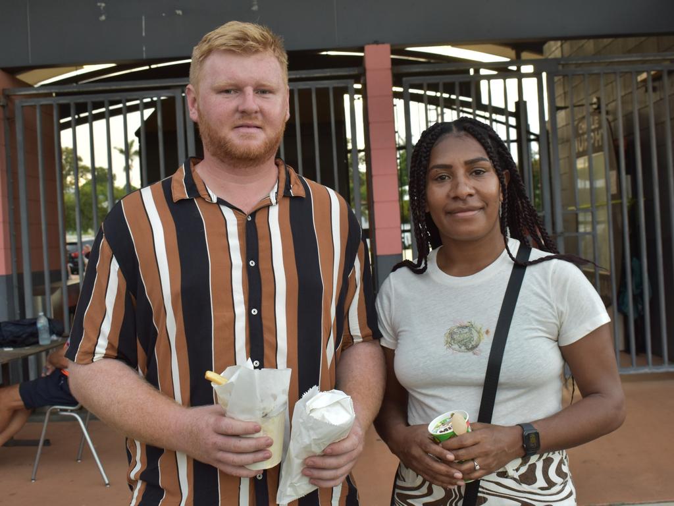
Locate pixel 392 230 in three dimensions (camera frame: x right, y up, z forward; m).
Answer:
(0.47, 0.18, 5.73)

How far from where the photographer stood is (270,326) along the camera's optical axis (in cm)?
170

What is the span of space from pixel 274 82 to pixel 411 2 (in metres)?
4.22

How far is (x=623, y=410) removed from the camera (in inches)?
67.9

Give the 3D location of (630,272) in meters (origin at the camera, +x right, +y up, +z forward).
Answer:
(2.65, -0.18, 6.19)

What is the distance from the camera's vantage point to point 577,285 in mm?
1703

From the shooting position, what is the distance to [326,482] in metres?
1.52

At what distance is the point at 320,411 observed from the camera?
1.42 meters

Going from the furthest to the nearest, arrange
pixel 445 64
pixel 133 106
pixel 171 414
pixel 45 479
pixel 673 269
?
pixel 133 106
pixel 673 269
pixel 445 64
pixel 45 479
pixel 171 414

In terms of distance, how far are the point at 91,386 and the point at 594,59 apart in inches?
208

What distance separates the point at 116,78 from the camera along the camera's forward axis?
339 inches

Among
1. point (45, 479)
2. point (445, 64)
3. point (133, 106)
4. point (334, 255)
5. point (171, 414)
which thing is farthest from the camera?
point (133, 106)

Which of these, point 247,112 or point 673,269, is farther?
point 673,269

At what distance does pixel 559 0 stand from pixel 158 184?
4.75 m

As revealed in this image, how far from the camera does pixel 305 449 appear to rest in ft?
4.85

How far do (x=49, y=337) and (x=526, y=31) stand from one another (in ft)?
14.8

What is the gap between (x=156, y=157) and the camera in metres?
12.2

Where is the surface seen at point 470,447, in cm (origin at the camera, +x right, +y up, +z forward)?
(31, -46, 161)

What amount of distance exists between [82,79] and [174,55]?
8.19 feet

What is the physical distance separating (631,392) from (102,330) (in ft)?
17.9

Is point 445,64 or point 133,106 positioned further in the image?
point 133,106

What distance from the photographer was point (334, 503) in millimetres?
1753

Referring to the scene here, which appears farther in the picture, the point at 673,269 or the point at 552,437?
the point at 673,269
